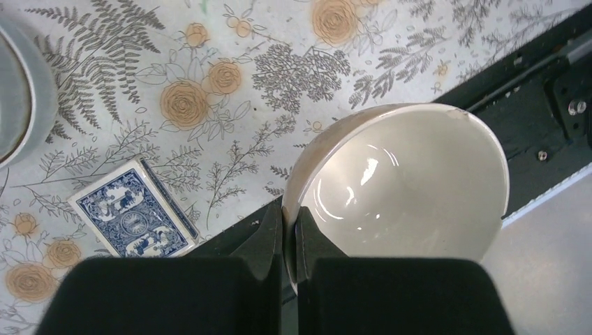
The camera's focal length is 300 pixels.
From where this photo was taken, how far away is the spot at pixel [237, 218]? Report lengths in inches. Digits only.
11.1
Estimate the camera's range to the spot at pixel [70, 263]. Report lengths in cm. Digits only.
27.0
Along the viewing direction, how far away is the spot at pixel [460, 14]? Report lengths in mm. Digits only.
267
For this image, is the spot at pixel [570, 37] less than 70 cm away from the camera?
Yes
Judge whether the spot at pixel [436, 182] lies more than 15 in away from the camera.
No
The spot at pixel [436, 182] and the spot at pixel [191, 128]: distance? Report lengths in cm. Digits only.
19.7
